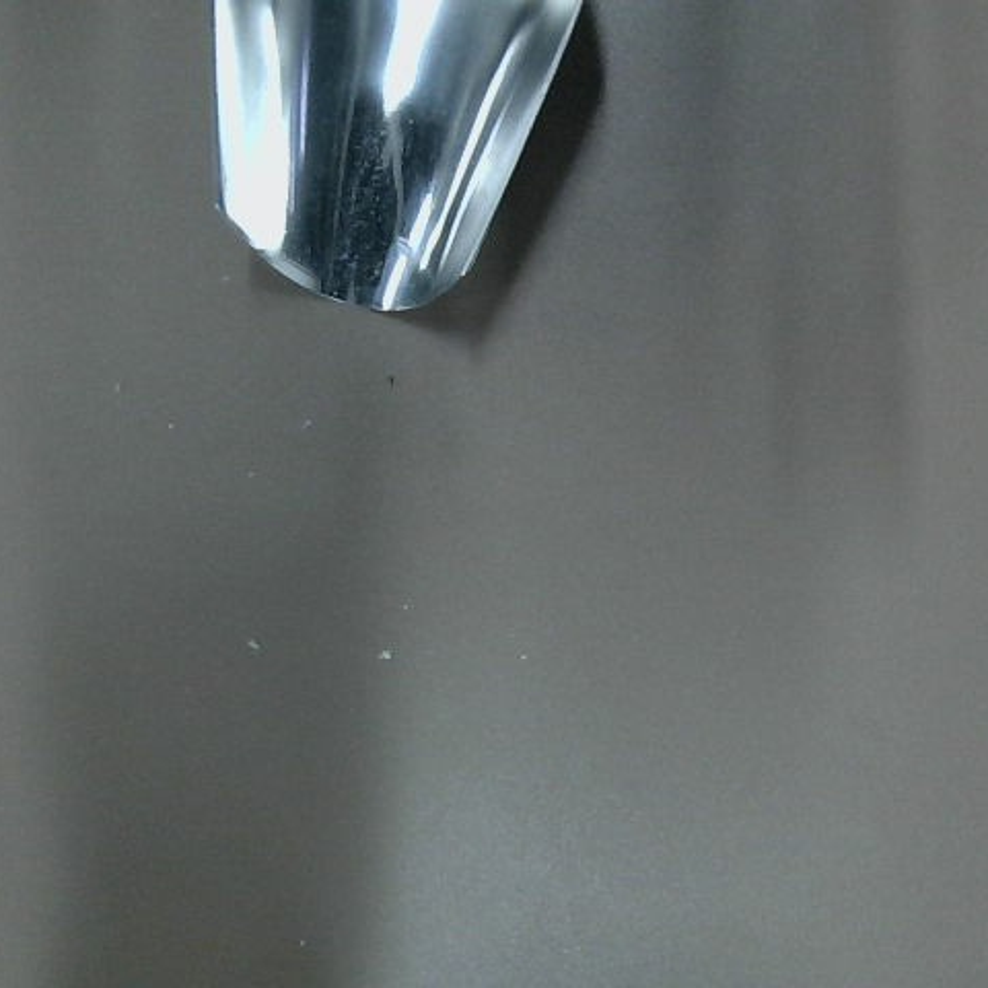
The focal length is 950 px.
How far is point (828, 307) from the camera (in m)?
0.275
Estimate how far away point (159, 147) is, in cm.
27.4
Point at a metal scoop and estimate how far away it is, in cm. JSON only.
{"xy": [394, 134], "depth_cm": 25.2}
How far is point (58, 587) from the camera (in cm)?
27.6
